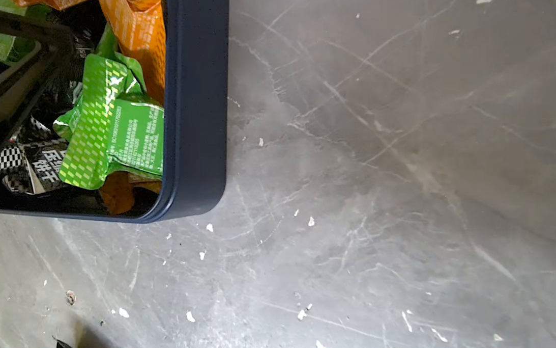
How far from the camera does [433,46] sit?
0.183 metres

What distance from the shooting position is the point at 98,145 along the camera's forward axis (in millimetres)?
184

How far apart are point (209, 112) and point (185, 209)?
5.3cm

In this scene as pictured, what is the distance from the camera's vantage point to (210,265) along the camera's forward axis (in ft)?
0.698

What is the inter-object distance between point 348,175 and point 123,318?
178 millimetres

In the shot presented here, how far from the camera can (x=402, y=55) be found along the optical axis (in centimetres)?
18.7

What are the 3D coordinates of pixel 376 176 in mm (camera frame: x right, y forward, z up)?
(51, 189, -1)

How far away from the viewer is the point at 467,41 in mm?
180

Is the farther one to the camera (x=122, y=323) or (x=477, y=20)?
(x=122, y=323)

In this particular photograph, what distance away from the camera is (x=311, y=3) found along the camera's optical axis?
0.658 feet

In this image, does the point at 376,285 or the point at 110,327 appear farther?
the point at 110,327

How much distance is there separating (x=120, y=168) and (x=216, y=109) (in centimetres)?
6.4

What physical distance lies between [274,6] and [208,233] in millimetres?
135

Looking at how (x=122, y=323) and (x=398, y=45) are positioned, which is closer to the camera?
(x=398, y=45)

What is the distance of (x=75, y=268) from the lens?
0.797 feet

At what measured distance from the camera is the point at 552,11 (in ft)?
0.561

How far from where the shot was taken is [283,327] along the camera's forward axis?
200mm

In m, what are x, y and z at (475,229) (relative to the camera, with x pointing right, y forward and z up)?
(0.093, 0.177, -0.025)

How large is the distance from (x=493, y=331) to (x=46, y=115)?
287mm

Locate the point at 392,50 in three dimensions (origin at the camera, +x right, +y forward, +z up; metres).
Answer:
(0.059, 0.188, 0.061)

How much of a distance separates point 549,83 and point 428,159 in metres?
0.058
